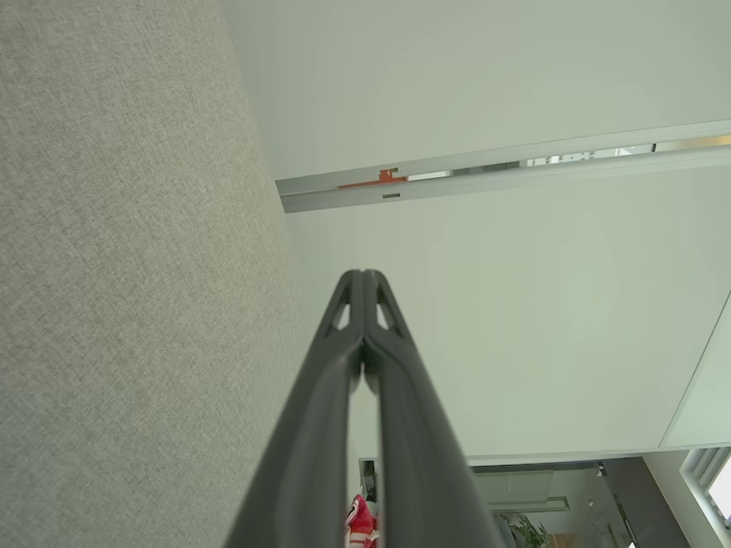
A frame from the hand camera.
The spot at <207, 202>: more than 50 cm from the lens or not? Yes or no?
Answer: No
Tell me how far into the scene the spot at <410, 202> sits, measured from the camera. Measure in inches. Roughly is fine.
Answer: 30 in
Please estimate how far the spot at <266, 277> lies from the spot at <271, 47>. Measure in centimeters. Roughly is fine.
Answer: 47 cm
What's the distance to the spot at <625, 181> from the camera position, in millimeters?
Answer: 715 mm
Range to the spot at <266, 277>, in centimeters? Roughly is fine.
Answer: 36 cm
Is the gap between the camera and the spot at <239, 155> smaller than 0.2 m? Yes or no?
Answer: No
